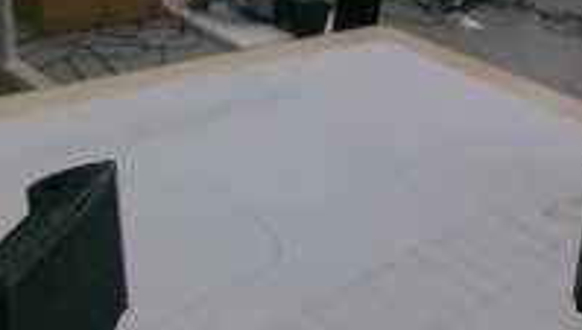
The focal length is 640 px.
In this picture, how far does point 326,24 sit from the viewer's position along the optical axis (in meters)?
2.553

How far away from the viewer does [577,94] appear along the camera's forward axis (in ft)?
8.033

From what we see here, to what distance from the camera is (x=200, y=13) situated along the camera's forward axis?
2.686 metres

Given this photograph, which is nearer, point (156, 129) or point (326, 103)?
point (156, 129)

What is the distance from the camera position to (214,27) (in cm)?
254.6

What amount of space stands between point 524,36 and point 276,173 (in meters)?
2.952

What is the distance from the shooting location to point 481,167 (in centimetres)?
45.4

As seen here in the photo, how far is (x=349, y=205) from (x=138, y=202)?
0.414ft

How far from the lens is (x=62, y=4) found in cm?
236.4

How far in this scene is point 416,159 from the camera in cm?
45.4

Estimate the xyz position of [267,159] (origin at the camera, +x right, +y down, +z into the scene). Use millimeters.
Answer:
(-16, -4, 430)

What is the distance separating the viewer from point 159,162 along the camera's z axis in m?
0.413

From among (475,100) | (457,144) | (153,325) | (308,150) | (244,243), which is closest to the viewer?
(153,325)

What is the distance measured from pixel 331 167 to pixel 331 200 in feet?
0.129

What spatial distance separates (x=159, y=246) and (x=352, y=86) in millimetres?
279

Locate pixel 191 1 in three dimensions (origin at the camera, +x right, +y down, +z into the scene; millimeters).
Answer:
(-426, -702, 2727)

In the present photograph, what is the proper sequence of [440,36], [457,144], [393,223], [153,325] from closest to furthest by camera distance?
[153,325] → [393,223] → [457,144] → [440,36]

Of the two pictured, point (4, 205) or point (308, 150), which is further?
point (308, 150)

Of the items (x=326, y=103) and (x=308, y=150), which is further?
(x=326, y=103)

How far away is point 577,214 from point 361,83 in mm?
225

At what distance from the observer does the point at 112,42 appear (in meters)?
2.389

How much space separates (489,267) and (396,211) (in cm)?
6.7

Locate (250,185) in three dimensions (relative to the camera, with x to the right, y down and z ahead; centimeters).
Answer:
(-2.6, 1.3, 39.9)
